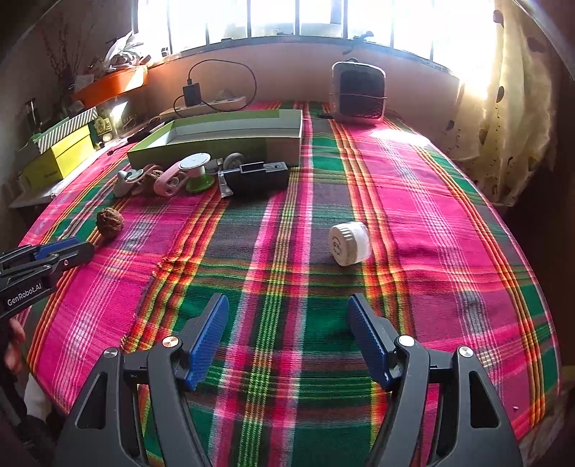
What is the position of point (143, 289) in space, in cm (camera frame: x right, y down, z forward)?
(-9.9, 3.4, 12.9)

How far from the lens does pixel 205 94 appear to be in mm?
559

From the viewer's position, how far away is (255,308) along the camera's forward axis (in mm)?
123

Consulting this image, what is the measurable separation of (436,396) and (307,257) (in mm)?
125

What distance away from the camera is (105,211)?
15.3cm

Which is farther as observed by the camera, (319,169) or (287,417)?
(319,169)

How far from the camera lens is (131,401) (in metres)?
0.048

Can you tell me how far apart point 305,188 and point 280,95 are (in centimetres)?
52.2

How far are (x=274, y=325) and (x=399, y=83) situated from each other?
0.713 m

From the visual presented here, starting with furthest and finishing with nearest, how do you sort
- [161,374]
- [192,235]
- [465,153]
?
[465,153] → [192,235] → [161,374]

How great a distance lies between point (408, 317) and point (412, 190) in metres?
0.157

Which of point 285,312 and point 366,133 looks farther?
point 366,133

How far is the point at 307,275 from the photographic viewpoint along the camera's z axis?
0.140 meters

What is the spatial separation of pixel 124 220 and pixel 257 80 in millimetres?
579

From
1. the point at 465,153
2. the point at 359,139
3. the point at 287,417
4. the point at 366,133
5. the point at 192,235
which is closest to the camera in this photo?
the point at 287,417

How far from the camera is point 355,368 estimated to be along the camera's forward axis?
96 mm

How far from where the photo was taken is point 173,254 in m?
0.153

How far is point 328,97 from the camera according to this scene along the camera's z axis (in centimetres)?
55.1

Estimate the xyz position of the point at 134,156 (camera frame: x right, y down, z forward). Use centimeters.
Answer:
(-20.7, -11.6, 23.5)

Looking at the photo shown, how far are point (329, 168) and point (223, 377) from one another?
0.743ft

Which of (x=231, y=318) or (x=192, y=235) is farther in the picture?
(x=192, y=235)

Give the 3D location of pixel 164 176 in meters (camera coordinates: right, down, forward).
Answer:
(-0.125, -0.066, 0.197)

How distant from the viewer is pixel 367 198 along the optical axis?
19.9 cm
